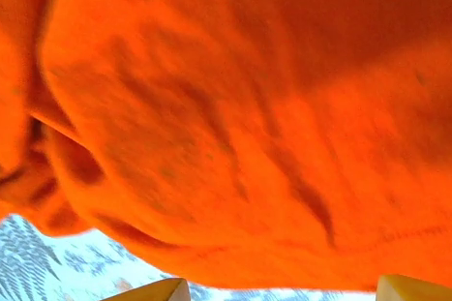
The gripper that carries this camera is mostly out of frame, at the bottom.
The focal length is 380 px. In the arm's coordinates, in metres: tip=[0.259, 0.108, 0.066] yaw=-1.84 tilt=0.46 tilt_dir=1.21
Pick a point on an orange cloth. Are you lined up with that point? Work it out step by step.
Orange cloth: at (274, 101)
Going straight down, the gripper lands at: (343, 198)
Error right in the picture ≈ -0.025 m
Error up in the picture ≈ 0.034 m
Picture right, in the arm's axes = (cos(yaw), sin(yaw)) = (cos(-1.84), sin(-1.84)) = (-0.266, -0.964)
Picture up, in the arm's axes = (-sin(yaw), cos(yaw)) = (0.964, -0.266)
Move = error right × picture right + error up × picture up = -0.025 × (-0.266, -0.964) + 0.034 × (0.964, -0.266) = (0.039, 0.015) m
Goal = tip + move = (0.259, 0.108) + (0.039, 0.015) = (0.298, 0.123) m
Distance to move = √(0.039² + 0.015²) = 0.042 m
Lined up (within 0.02 m)? 0.042 ≥ 0.02, so no
